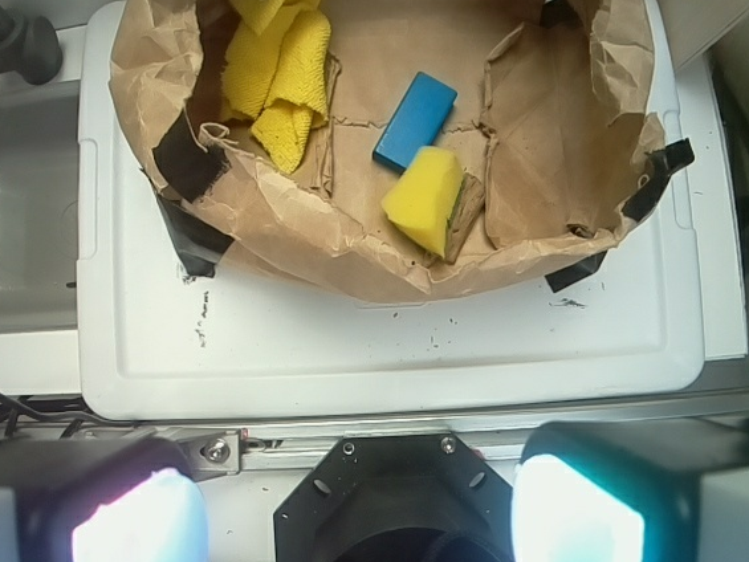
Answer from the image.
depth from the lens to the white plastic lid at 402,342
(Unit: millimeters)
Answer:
279 millimeters.
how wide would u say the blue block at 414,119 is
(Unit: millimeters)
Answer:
30 millimeters.
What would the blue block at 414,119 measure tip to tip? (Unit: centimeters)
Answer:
6.4 centimeters.
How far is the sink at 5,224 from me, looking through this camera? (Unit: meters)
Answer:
0.327 meters.
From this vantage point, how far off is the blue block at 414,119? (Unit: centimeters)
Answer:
27.1 centimeters.
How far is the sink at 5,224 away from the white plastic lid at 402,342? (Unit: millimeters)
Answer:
320 millimeters.
